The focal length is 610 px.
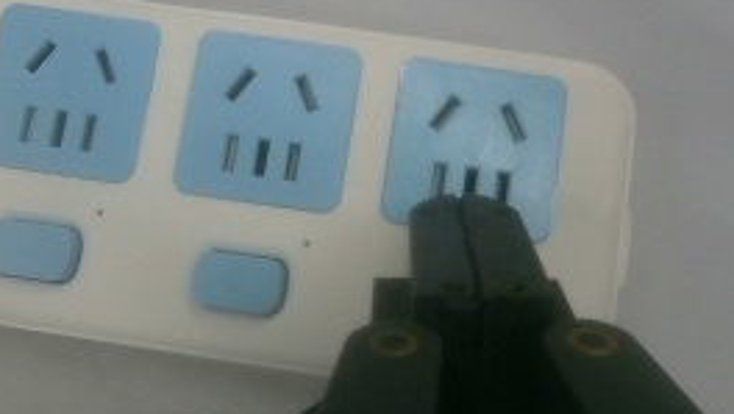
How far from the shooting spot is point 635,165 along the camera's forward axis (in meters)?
0.147

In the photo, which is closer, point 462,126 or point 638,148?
point 462,126

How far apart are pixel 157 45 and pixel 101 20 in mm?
13

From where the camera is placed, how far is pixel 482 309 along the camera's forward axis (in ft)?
0.250

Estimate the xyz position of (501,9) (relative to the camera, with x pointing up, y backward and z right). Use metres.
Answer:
(0.051, -0.153, 0.035)

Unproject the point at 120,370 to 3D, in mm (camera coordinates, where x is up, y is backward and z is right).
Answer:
(-40, -151, -59)

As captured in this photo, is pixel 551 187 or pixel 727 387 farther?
pixel 727 387

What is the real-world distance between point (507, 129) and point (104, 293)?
8.7 cm

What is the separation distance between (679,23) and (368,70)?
87 mm

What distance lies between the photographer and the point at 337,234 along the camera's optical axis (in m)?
0.121

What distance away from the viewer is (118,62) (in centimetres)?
12.7

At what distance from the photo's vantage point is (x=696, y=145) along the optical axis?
14.7 cm

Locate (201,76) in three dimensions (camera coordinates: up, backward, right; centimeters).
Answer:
(2.7, -12.6, -3.4)

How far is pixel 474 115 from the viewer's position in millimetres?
122

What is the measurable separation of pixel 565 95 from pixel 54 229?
0.347ft

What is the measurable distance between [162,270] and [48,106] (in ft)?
0.137

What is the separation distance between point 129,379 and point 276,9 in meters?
0.099

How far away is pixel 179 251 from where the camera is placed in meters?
0.122

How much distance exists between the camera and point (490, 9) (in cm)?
15.4

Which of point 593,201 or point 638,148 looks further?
point 638,148

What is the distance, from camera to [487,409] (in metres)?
0.079
